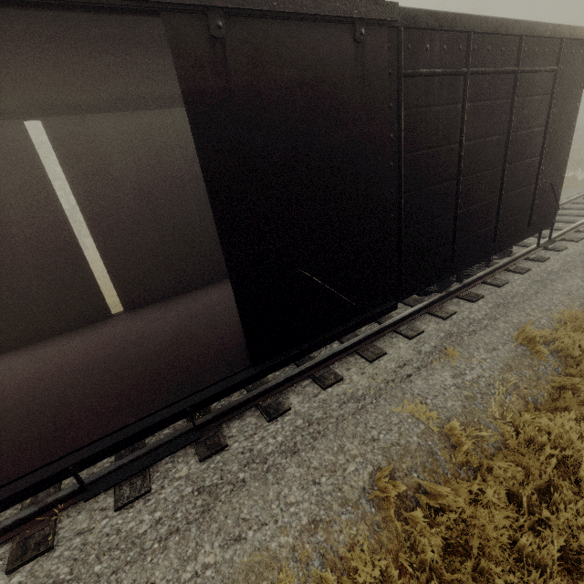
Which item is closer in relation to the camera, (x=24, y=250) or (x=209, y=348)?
(x=209, y=348)

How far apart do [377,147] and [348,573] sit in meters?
4.72

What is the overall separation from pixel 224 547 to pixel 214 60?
4734 mm

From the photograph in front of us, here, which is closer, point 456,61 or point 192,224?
point 456,61

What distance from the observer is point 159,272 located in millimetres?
5906

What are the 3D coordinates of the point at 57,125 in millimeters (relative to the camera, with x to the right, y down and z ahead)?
(-3656, -2591, 4543)

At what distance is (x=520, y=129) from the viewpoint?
511 cm

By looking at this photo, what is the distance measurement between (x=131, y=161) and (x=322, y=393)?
5.19 m

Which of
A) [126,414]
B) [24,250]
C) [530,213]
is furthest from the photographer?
[530,213]

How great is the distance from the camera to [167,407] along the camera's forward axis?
3.21 meters

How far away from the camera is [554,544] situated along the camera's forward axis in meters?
2.97

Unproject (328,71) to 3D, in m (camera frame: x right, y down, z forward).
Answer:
(0.38, -2.27, 3.01)

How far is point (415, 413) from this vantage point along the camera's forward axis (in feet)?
13.7

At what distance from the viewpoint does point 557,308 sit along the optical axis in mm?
6086

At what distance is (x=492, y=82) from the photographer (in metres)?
4.39

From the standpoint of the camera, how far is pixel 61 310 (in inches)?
207

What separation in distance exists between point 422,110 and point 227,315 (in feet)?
13.5

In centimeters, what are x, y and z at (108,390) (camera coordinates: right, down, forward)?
(-227, 121, 361)

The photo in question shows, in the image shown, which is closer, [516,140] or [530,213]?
[516,140]

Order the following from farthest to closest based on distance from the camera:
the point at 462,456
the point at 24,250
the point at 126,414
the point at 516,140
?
the point at 516,140 → the point at 24,250 → the point at 462,456 → the point at 126,414

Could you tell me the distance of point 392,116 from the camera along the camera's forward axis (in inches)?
142

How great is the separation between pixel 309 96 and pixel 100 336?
4.85 meters

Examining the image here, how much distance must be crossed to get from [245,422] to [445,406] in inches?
118
